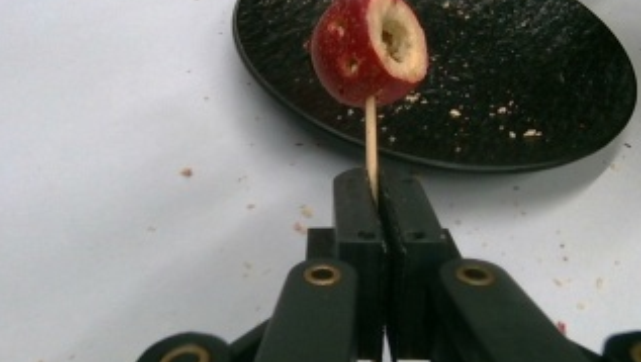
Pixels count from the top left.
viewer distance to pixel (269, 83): 7.4 inches
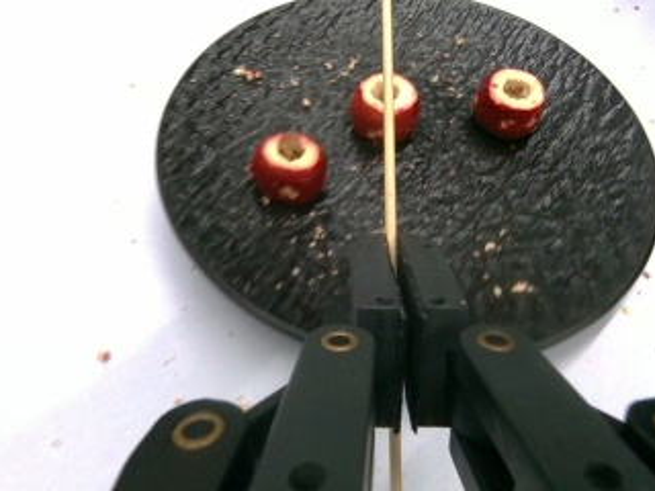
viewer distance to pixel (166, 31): 10.1 inches
